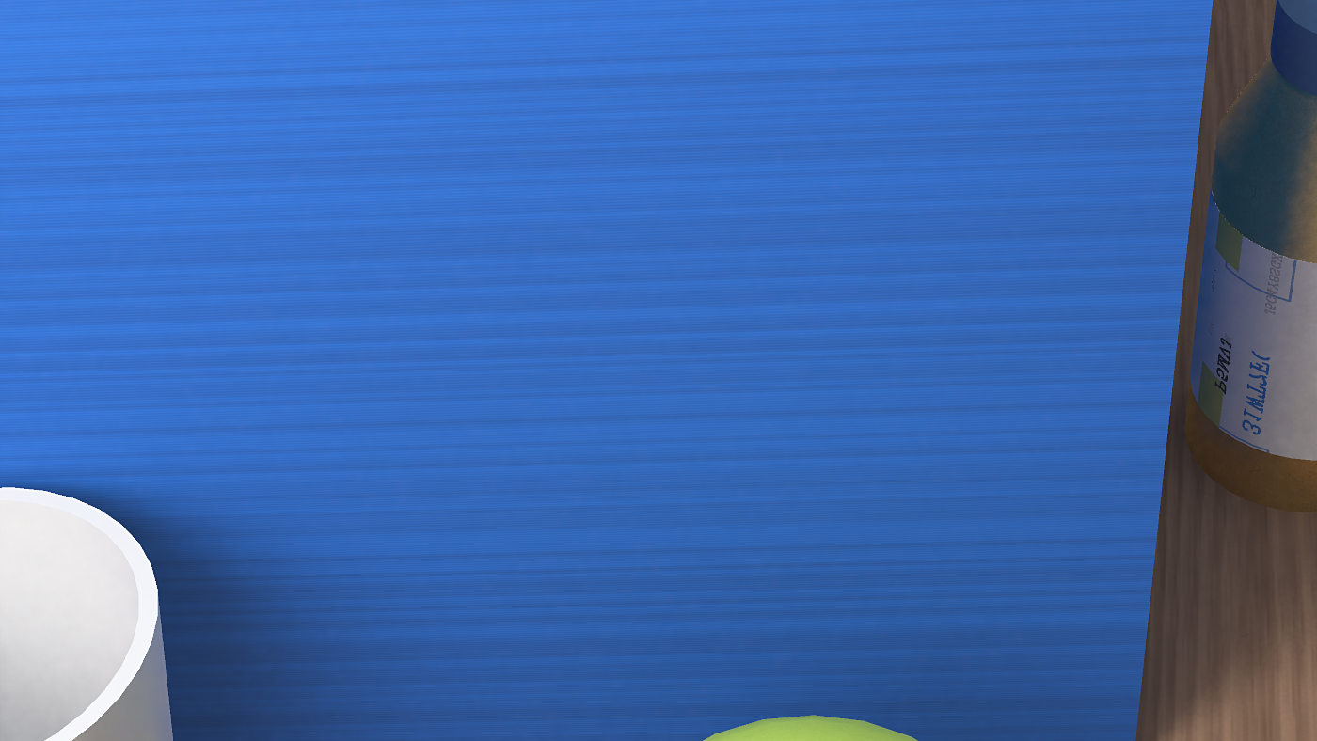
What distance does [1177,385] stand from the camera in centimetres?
54.5

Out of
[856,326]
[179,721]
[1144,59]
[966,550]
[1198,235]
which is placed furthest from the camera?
[1198,235]

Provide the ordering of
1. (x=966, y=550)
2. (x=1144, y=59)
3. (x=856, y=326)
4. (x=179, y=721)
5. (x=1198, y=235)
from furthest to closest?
(x=1198, y=235) > (x=179, y=721) > (x=966, y=550) > (x=856, y=326) > (x=1144, y=59)

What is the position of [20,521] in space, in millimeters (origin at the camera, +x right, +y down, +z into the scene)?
(-107, 25, 423)

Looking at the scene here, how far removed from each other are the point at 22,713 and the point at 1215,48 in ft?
1.14

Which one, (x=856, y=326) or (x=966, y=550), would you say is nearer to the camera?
(x=856, y=326)

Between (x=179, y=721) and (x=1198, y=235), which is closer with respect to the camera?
(x=179, y=721)

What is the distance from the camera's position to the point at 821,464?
42.0 cm

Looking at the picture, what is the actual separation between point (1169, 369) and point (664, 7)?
10.6 cm

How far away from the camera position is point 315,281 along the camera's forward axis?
0.40 metres

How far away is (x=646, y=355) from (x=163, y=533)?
0.09m

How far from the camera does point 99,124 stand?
0.38 m

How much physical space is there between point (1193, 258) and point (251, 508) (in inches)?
9.71

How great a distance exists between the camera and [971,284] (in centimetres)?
39.3

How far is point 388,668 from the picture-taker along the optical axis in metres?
0.46

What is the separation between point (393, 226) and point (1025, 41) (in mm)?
100

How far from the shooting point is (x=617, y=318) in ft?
1.31

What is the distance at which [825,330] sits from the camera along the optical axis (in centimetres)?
40.0

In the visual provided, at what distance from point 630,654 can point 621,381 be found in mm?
67

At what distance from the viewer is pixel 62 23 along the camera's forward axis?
364mm

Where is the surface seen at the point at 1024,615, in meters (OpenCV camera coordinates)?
(0.065, 0.043, 0.443)

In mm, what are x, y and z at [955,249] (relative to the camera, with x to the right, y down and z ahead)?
(46, -19, 388)
